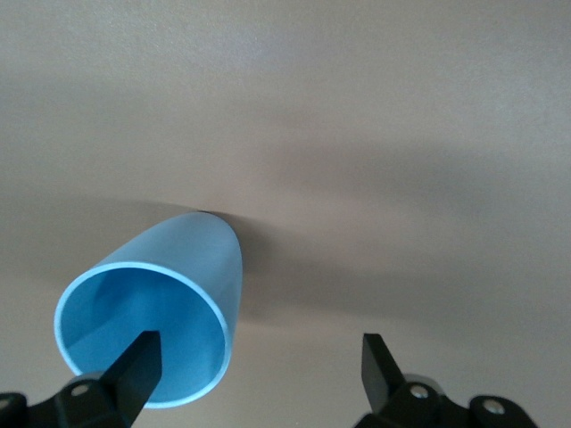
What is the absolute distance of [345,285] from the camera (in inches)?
10.29

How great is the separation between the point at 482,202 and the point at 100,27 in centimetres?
27.1

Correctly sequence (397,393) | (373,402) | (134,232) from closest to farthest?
(397,393)
(373,402)
(134,232)

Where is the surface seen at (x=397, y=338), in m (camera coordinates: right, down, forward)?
(0.088, 0.099, 0.277)

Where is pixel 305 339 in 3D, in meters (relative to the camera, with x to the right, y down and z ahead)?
(0.014, 0.100, 0.278)

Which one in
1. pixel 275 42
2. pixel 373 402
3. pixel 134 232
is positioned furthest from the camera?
pixel 134 232

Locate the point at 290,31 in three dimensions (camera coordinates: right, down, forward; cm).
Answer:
(0.2, -11.0, 20.5)

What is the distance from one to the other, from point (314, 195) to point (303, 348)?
0.129 metres

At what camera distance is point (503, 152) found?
0.746ft

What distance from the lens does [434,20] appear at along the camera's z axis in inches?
7.97

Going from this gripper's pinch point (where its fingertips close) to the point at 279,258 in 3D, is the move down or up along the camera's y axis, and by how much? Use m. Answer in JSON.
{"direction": "up", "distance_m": 0.028}

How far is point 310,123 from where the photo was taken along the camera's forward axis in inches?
8.77

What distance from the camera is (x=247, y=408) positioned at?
0.304m

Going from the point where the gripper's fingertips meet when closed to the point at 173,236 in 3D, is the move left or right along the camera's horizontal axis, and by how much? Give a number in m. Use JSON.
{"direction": "left", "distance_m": 0.049}

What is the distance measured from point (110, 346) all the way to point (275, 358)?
14.6 cm

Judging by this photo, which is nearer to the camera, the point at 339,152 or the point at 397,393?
the point at 397,393

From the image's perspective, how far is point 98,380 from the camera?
11.3cm

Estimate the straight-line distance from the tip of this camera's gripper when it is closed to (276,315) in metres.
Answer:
0.109

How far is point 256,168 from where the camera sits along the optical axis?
23.3 centimetres

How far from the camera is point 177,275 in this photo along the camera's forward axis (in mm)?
142

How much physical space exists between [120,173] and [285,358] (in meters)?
0.192

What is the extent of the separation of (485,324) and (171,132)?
0.276 metres

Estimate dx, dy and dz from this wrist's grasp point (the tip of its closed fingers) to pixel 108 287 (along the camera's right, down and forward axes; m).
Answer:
(-0.084, -0.021, 0.018)

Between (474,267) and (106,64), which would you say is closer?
(106,64)

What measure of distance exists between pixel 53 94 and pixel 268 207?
0.511 ft

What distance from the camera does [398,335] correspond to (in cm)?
27.6
